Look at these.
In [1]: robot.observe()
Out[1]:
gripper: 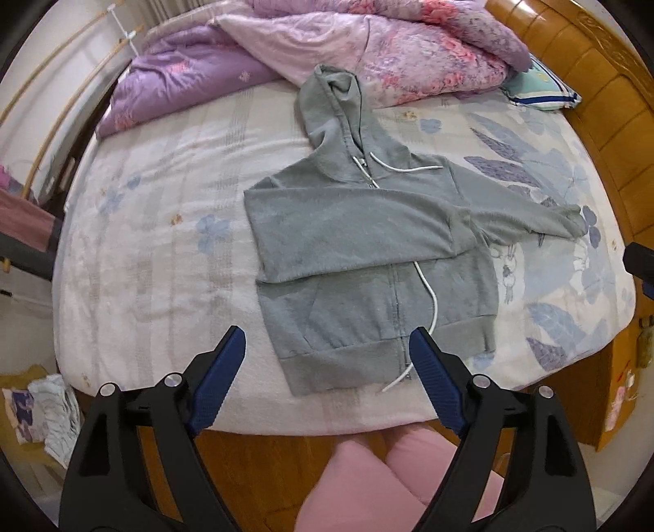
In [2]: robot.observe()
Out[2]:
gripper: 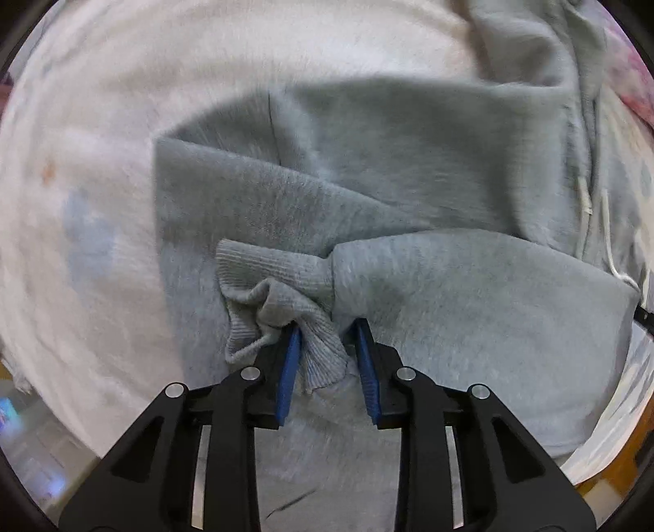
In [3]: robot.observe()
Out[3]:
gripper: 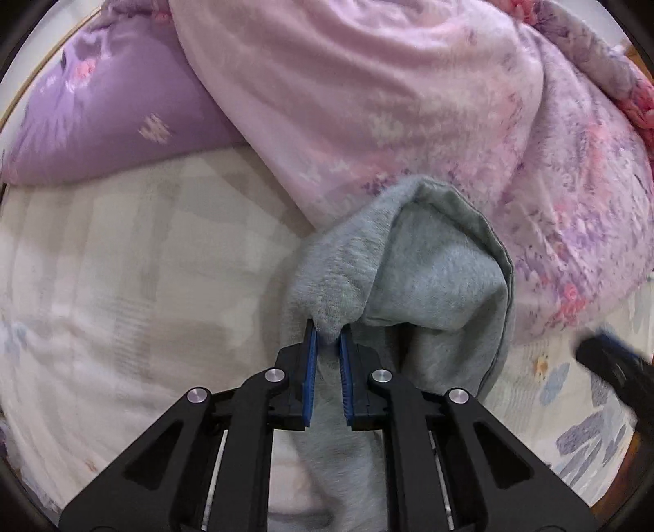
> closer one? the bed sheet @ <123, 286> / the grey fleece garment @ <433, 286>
grey fleece garment
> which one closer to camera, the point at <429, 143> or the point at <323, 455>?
point at <429, 143>
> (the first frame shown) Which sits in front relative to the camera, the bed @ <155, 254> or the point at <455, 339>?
point at <455, 339>
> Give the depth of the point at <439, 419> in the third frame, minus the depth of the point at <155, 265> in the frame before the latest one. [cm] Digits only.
-5.4
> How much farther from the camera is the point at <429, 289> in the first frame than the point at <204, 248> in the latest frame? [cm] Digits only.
21.3
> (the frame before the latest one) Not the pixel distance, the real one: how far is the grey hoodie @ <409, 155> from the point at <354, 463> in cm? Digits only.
19.2
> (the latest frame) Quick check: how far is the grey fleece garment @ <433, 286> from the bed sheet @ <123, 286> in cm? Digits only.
27.3
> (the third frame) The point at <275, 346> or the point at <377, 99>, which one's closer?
point at <377, 99>
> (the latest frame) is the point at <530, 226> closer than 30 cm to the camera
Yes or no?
yes
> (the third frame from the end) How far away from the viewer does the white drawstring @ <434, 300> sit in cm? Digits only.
41.2
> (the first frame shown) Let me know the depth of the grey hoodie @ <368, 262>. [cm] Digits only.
43.4
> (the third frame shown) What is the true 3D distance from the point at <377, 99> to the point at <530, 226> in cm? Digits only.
15.2
